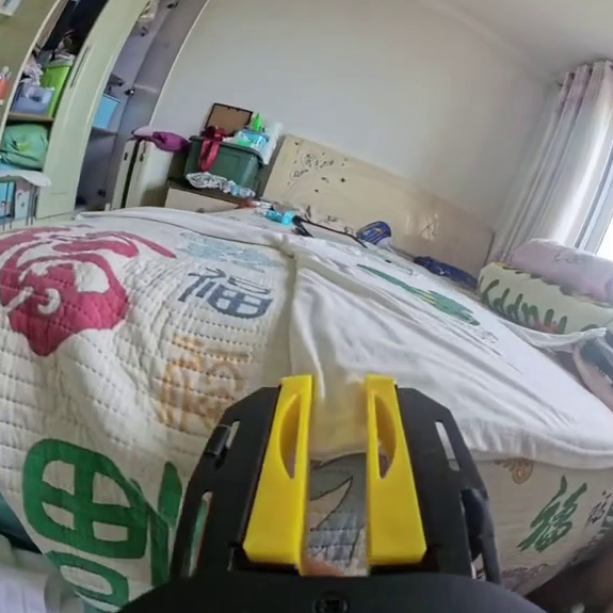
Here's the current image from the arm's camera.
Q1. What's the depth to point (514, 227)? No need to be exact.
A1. Maybe 3.73 m.

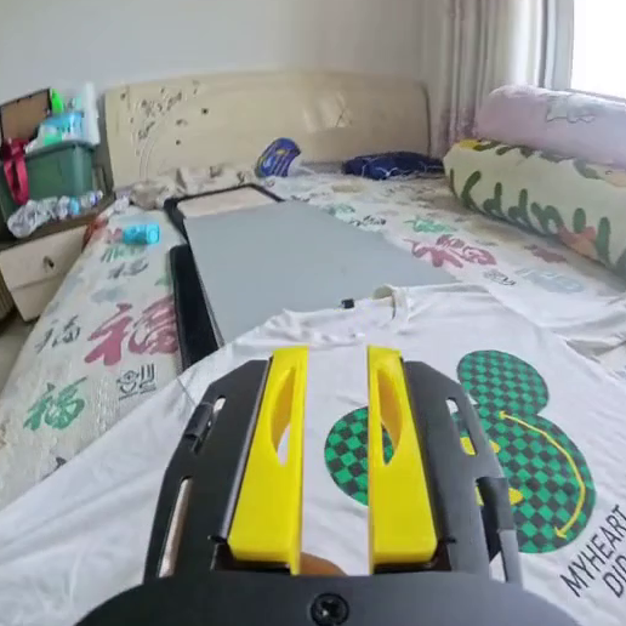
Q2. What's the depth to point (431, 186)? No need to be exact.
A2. Maybe 2.88 m.

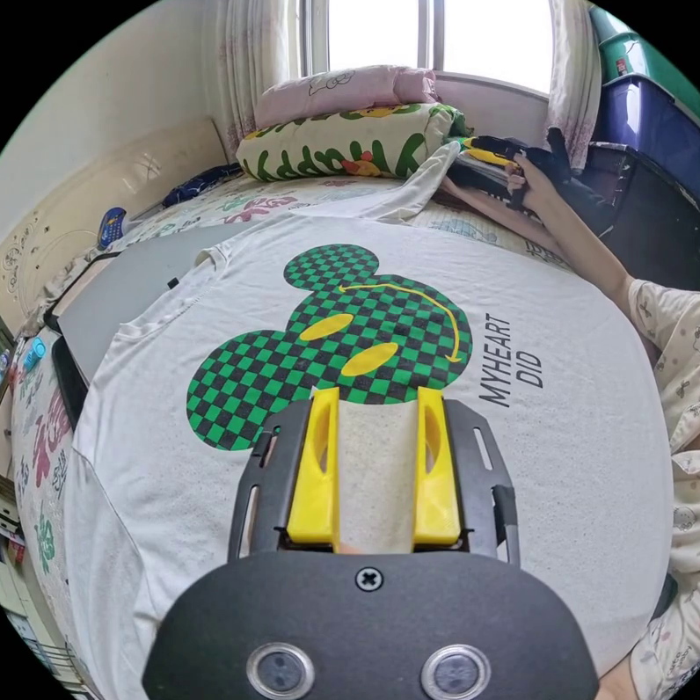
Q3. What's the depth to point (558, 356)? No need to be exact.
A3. Maybe 0.36 m.

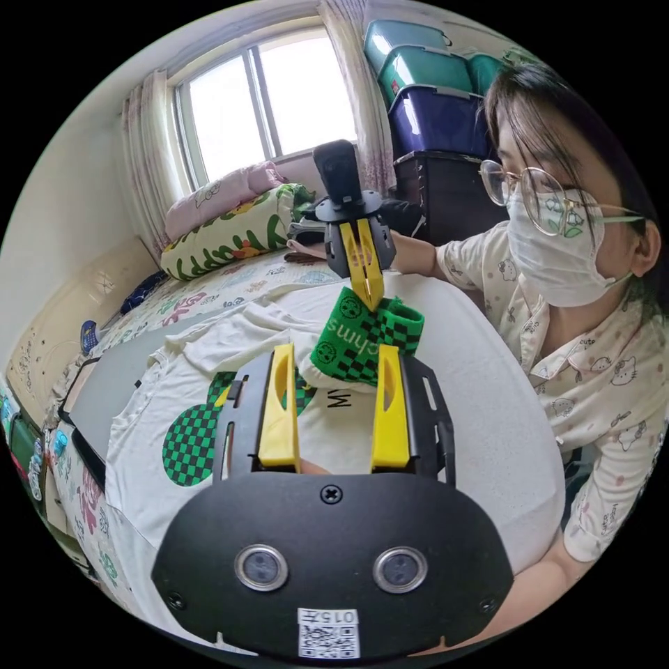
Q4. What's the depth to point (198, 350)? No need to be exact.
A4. Maybe 0.64 m.

